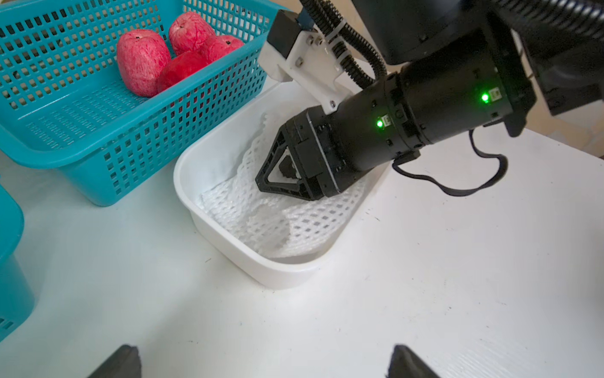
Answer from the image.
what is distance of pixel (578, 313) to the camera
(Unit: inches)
about 12.2 in
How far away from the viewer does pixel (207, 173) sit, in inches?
about 11.4 in
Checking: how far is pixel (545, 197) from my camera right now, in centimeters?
about 40.8 cm
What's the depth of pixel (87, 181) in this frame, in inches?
about 8.9 in
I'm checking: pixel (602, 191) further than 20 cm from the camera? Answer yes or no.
yes
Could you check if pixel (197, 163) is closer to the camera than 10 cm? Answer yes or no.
no
